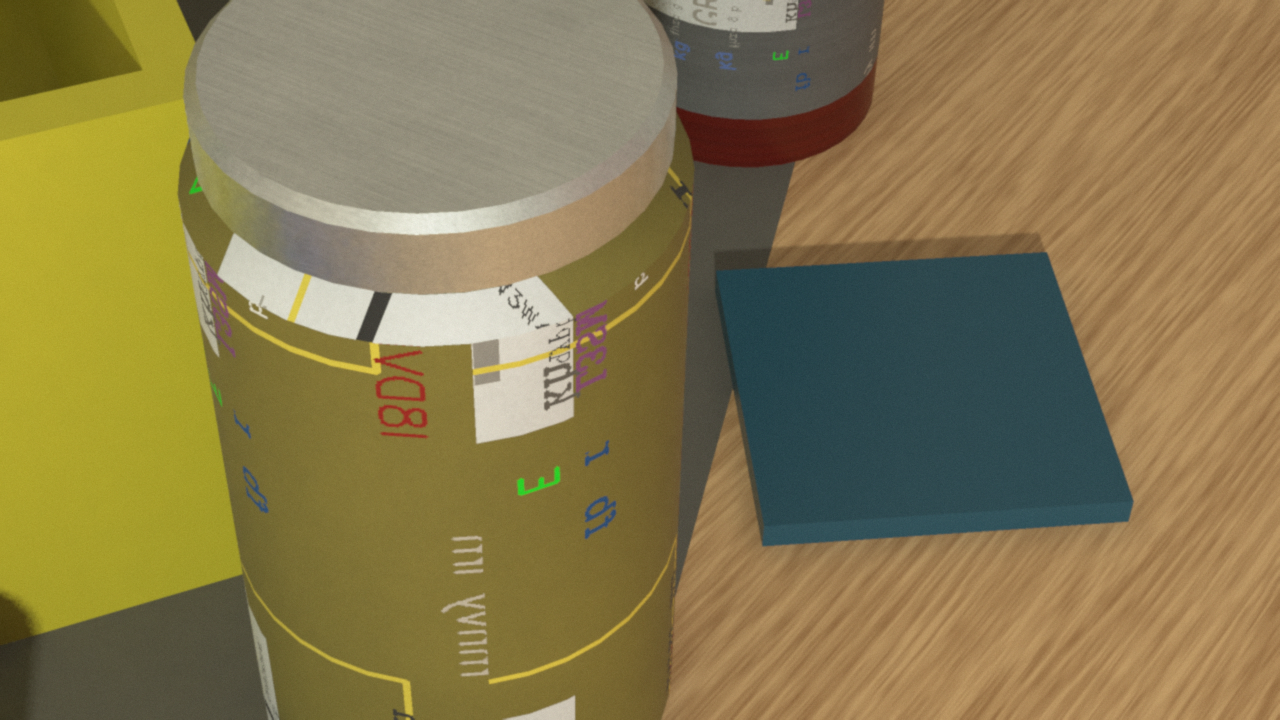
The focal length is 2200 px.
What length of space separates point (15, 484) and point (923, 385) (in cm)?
19.1

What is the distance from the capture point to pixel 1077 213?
528 mm

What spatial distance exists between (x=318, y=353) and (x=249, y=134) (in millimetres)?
32

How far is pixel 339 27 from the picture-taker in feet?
1.069

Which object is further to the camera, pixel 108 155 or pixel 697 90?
pixel 697 90

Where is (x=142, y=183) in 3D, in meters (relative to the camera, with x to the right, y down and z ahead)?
(-0.083, -0.030, 0.369)

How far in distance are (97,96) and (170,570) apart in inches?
4.45

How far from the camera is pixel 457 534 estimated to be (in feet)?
1.102

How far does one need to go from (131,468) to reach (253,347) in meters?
0.102

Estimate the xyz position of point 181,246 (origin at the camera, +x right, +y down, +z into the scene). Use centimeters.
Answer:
(-7.9, -2.0, 38.1)

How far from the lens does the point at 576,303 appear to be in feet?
1.024

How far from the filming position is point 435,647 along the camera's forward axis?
35.5 centimetres

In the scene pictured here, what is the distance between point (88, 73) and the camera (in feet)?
1.525

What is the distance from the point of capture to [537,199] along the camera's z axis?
0.300 meters

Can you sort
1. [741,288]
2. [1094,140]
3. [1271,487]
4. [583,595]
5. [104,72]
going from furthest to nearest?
1. [1094,140]
2. [741,288]
3. [1271,487]
4. [104,72]
5. [583,595]

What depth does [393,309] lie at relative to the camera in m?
0.307

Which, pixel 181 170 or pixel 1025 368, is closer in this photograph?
pixel 181 170
